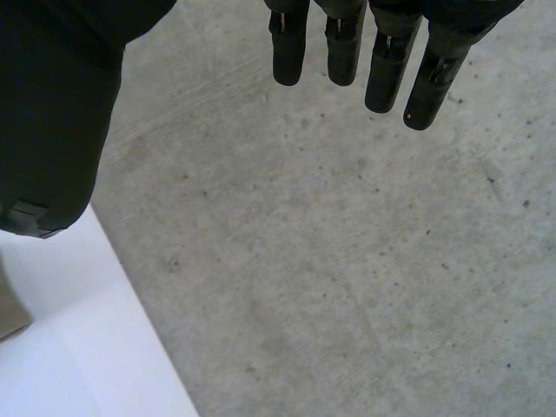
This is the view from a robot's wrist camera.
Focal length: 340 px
measured depth of pixel [250, 319] ... 52.8 centimetres.
camera-to-pixel [317, 390] distance ... 52.7 centimetres.
Euclidean pixel [169, 289]–pixel [250, 319] ... 13.4 centimetres.
pixel [169, 289] z distance from camera ... 53.2 centimetres.
distance pixel [289, 395] to pixel [442, 265] ... 30.9 centimetres.
